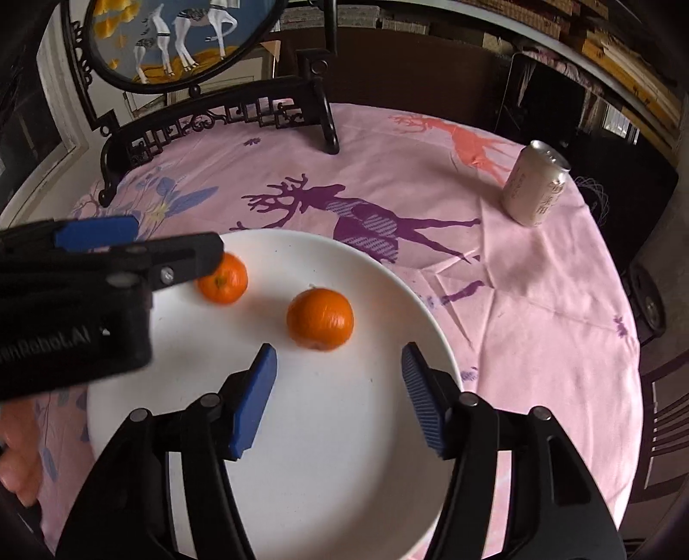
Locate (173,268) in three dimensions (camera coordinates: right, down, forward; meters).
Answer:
(-0.058, -0.004, 0.078)

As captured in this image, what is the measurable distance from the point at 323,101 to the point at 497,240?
27.2 centimetres

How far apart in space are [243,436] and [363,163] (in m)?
0.307

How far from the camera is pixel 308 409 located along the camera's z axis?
152 mm

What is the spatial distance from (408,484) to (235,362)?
0.137 meters

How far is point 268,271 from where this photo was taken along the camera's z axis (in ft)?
0.635

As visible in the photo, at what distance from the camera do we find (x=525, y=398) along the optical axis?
0.489ft

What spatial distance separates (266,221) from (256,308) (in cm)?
9.5

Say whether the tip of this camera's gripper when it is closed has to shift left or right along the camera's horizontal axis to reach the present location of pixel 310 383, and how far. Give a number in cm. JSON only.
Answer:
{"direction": "left", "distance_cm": 2.1}

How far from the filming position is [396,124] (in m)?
0.370

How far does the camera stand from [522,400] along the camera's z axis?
0.149 metres

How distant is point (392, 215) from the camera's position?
246 millimetres

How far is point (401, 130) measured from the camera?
35.6cm

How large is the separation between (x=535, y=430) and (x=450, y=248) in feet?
0.622

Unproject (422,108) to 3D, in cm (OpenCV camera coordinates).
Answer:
(29.2, -62.1, 77.5)

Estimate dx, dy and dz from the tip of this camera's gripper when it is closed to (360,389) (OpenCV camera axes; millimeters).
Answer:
(11, 32, 29)

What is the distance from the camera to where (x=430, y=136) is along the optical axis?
0.351m

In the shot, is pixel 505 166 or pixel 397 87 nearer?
pixel 505 166

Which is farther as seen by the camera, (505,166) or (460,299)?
(505,166)

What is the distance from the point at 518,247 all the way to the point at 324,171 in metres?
0.232

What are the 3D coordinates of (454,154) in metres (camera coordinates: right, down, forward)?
(0.162, -0.183, 0.325)

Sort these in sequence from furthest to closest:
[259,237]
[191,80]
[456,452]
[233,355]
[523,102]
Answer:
[523,102], [191,80], [259,237], [233,355], [456,452]

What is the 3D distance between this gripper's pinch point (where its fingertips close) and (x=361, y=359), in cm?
4.3

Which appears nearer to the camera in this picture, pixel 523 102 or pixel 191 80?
pixel 191 80

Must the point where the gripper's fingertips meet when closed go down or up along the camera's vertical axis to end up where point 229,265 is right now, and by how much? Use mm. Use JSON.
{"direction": "up", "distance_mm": 47}

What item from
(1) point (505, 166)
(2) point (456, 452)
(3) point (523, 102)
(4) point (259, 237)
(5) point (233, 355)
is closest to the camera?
(2) point (456, 452)

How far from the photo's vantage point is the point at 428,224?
24.0cm
